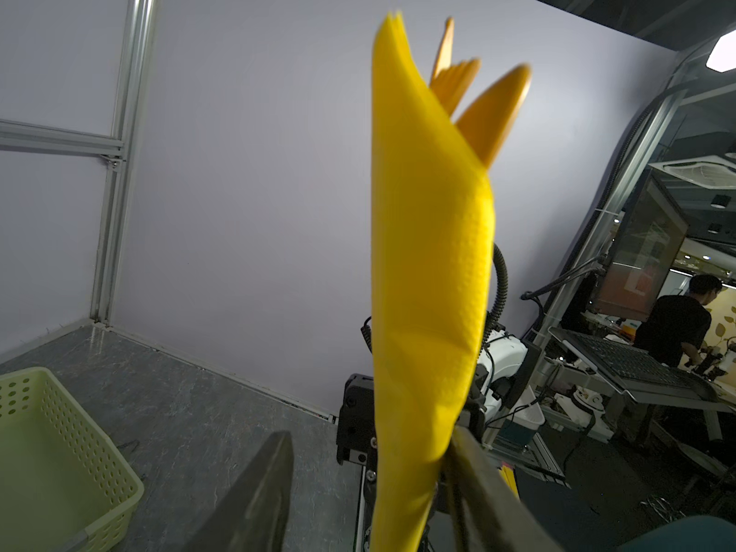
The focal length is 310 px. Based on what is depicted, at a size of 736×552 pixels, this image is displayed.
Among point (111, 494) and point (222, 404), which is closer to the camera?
point (111, 494)

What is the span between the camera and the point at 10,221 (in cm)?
53.6

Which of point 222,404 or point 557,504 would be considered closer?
point 222,404

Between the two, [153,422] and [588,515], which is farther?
[588,515]

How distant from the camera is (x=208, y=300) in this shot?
0.77 meters

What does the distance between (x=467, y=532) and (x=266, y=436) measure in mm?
660

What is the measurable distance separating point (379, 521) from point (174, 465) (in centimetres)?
58.6

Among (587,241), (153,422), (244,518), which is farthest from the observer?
(587,241)

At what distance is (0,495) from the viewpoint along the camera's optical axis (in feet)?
1.32

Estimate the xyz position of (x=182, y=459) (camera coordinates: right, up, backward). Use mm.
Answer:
(-322, -297, -536)

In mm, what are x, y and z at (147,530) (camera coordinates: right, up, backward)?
(-309, -333, -433)

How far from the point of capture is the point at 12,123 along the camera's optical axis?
0.47 metres

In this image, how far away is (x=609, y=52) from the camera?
599 millimetres

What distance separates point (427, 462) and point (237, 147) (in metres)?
0.74

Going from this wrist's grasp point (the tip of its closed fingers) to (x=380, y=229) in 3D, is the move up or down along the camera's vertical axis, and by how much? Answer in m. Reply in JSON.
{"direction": "up", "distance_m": 0.060}

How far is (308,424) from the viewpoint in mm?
714

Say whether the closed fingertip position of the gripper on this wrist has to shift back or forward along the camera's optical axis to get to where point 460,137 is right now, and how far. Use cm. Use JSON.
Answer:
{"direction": "back", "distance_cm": 3.0}

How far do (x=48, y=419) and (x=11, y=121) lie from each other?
0.45m

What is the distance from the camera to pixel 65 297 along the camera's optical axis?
692 millimetres

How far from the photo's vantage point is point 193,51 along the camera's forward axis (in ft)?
2.10

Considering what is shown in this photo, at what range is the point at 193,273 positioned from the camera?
75.3 centimetres

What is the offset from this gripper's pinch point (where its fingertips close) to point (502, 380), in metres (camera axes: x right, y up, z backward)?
(0.233, -0.118, -0.447)

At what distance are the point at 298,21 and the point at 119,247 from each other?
637 millimetres

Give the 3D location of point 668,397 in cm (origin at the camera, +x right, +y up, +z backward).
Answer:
(58.6, -22.2, -61.8)

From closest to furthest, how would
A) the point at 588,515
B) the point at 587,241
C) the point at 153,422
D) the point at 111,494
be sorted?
the point at 111,494 → the point at 153,422 → the point at 587,241 → the point at 588,515

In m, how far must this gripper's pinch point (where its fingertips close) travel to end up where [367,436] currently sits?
0.15

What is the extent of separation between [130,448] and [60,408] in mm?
119
